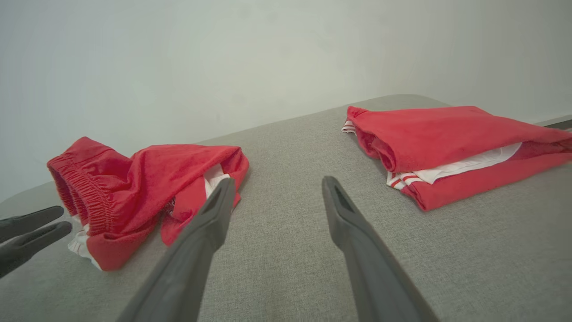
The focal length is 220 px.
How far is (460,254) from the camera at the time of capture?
6.61 inches

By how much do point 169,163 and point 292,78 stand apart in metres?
0.45

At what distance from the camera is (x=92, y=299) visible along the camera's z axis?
0.646 feet

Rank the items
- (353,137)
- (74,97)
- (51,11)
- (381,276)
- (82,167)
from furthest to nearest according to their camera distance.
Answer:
1. (74,97)
2. (51,11)
3. (353,137)
4. (82,167)
5. (381,276)

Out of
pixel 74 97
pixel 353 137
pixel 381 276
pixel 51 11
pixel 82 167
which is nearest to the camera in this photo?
pixel 381 276

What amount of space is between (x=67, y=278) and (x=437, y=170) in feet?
1.31

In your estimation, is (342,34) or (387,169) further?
(342,34)

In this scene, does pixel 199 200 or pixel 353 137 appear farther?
pixel 353 137

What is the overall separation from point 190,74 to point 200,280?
618 millimetres

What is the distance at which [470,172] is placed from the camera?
0.690 feet

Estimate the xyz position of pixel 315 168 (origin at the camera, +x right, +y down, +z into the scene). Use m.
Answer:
(0.036, -0.012, 0.280)

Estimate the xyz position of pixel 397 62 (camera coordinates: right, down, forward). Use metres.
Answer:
(0.302, -0.317, 0.598)

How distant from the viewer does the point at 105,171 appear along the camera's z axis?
0.23 metres

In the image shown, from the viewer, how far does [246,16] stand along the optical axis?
0.51 m

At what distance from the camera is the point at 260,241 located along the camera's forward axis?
0.690 ft

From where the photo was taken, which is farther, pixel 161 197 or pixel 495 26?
pixel 495 26

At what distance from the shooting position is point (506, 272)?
152 mm

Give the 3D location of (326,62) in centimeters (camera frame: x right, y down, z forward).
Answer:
(10.4, -30.7, 58.0)

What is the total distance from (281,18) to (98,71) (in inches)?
18.90

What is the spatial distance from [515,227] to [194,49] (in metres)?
0.66

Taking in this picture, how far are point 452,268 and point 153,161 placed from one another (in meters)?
0.30

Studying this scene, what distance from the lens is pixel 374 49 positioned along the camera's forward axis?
0.57 m

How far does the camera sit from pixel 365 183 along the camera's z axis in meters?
0.24
